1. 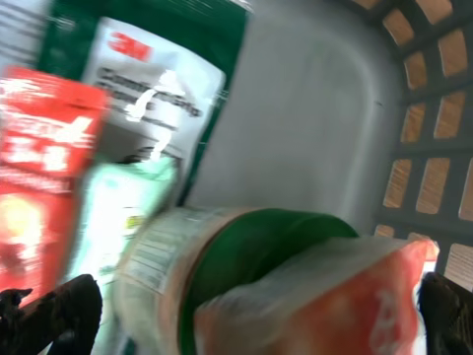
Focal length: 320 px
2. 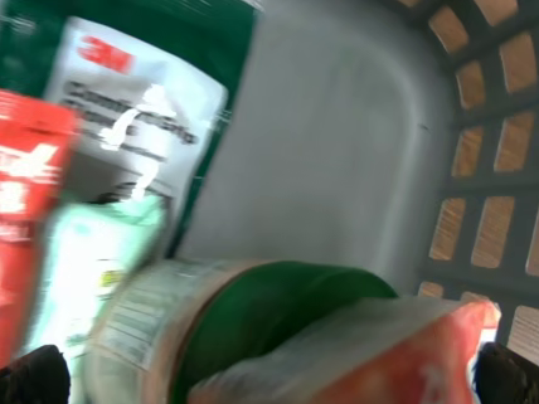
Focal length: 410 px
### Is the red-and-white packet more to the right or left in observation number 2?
Left.

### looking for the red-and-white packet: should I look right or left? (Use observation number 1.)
Left.

